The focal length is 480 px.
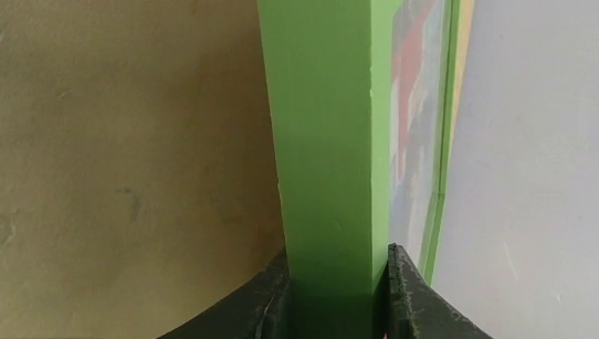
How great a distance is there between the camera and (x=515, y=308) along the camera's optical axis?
2.148ft

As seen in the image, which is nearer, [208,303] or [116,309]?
[116,309]

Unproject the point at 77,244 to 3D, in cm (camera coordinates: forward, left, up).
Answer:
(22.1, 9.4, -3.3)

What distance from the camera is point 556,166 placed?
0.60m

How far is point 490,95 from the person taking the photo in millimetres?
650

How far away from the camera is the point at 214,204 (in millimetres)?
281

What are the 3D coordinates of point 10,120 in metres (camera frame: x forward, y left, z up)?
(0.190, 0.104, 0.018)

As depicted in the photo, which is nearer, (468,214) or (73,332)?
(73,332)

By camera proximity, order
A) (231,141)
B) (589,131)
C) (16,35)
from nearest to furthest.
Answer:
(16,35), (231,141), (589,131)

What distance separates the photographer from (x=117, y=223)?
23.4cm

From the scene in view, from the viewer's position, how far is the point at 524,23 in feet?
2.01

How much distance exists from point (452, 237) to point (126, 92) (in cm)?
58.7

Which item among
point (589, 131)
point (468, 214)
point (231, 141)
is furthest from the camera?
point (468, 214)

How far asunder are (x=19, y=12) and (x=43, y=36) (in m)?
0.01

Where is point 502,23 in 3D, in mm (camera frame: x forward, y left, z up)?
(631, -283, 205)

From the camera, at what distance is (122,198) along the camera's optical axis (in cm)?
23.3

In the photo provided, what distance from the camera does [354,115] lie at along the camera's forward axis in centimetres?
9.3

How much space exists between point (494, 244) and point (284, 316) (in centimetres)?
64.0

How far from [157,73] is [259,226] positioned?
124 mm

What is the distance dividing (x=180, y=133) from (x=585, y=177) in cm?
55.2

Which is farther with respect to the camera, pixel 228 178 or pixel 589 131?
pixel 589 131

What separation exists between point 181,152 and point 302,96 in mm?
173

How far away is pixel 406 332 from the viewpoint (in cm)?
8.1
